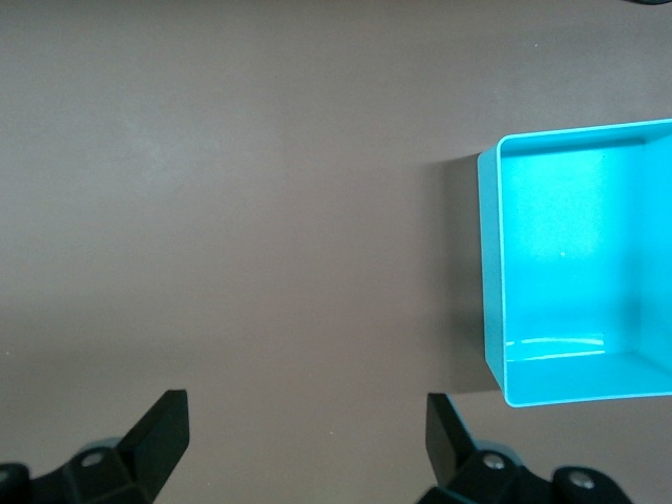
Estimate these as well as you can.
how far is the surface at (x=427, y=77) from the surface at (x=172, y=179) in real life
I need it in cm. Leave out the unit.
36.9

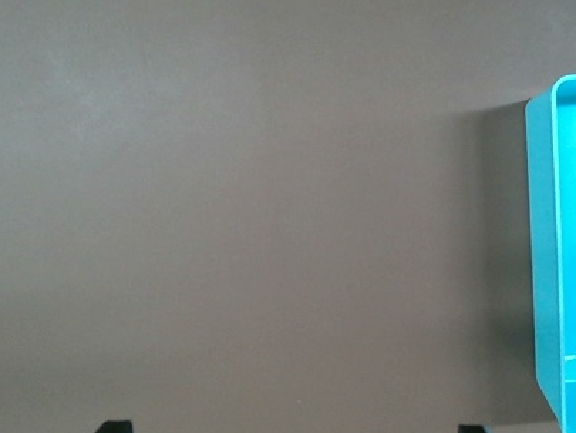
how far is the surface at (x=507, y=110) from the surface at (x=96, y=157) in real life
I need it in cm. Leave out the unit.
41.7

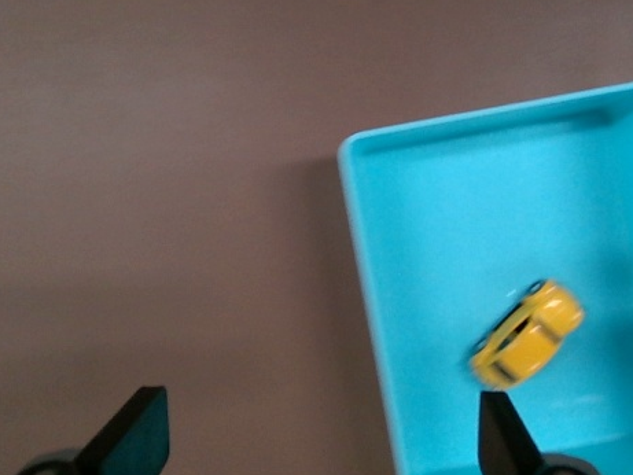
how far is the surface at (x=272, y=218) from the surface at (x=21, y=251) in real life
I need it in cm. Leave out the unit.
22.8

